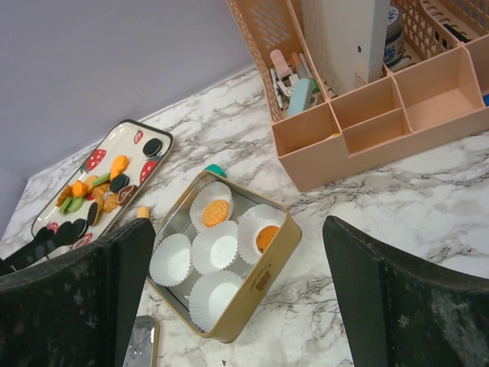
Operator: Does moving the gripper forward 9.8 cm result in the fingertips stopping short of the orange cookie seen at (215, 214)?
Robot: yes
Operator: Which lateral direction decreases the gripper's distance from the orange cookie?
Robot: left
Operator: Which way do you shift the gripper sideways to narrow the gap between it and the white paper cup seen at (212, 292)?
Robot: left
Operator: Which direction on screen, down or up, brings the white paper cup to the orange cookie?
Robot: up
